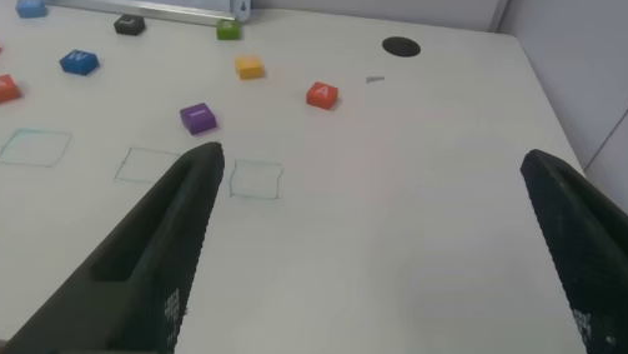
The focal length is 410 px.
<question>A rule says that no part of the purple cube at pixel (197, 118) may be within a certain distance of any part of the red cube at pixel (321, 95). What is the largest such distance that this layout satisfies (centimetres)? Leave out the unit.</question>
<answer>11.1</answer>
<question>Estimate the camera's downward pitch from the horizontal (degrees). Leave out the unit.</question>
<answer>47</answer>
